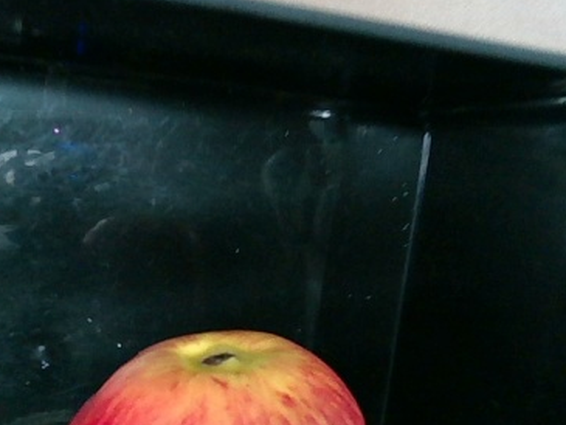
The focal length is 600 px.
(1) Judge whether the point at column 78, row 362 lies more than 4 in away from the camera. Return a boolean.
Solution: True
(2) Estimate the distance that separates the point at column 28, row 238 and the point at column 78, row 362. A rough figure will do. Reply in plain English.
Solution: It's about 2 in.
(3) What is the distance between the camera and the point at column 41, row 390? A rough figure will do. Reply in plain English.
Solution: About 9 in.
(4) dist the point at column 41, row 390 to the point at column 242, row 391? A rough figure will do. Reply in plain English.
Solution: Just about 5 in.
